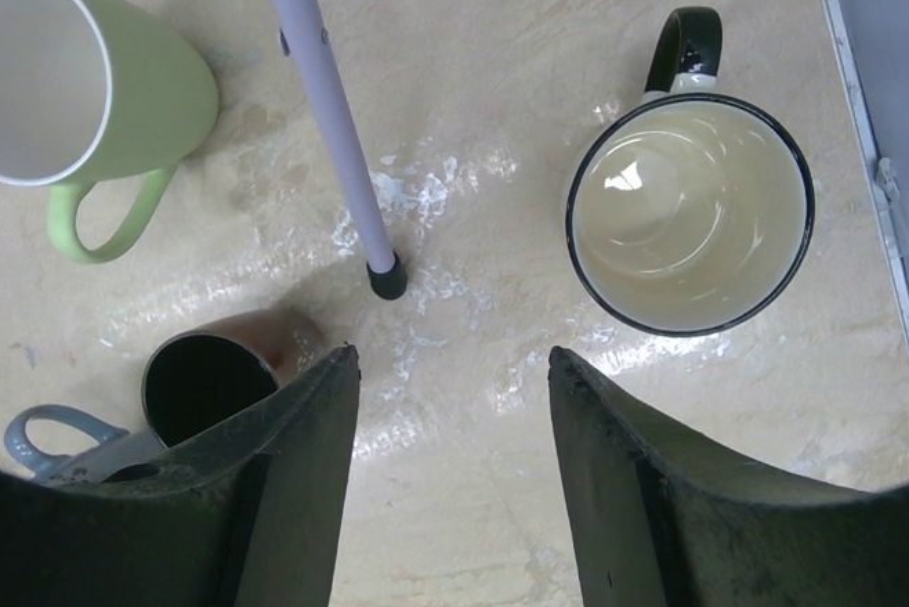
Question: Suppose a check flags an error unless the handle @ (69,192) sits right of the gripper from the camera's view. Would the check pass?
Answer: no

Question: If the picture were mirrored top-to-bottom, would the handle then sit nearer the top edge than the mug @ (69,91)?
Answer: yes

Question: Which of the mug or the handle has the larger y coordinate if y increases downward in the image?
Answer: the handle

